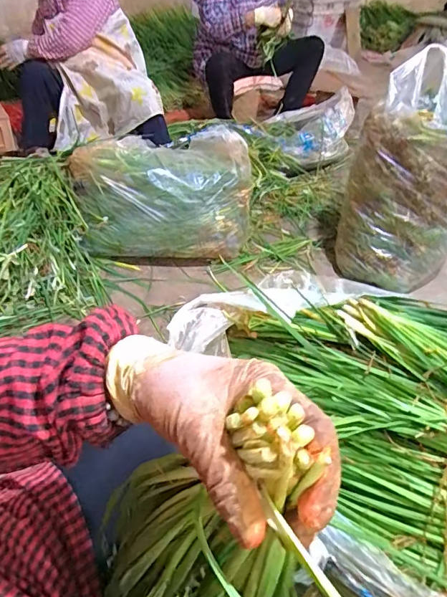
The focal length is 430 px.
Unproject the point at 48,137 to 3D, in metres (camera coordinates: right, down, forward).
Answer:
(-0.734, -0.670, 1.747)

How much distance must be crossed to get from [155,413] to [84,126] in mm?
1722

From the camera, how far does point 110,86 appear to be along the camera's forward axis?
160.7 centimetres

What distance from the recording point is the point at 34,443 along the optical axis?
298 millimetres

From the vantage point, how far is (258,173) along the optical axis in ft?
6.017

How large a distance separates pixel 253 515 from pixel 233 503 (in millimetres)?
11

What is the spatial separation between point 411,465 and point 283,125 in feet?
6.406

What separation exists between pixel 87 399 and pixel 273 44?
246.8 centimetres

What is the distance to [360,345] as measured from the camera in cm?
65.0

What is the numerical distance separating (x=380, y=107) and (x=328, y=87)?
1.525 meters

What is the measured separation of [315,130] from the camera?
1.952 m

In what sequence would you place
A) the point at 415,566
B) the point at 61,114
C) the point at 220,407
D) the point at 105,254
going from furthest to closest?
the point at 61,114 > the point at 105,254 > the point at 415,566 > the point at 220,407

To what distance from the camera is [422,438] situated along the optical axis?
511 millimetres

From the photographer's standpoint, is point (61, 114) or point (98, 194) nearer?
point (98, 194)

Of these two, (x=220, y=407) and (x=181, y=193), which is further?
(x=181, y=193)

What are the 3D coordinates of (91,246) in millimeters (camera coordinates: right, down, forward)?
(-416, -164, 1324)

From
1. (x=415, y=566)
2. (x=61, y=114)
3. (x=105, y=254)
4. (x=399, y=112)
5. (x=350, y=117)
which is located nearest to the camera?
(x=415, y=566)

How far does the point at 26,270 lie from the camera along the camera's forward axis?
3.880 ft

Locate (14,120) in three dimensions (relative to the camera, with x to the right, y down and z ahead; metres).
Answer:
(-1.036, -0.879, 2.053)

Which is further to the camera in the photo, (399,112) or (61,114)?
(61,114)

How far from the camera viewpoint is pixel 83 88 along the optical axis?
5.444 feet

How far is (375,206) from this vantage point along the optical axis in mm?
1340

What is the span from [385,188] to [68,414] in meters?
1.250
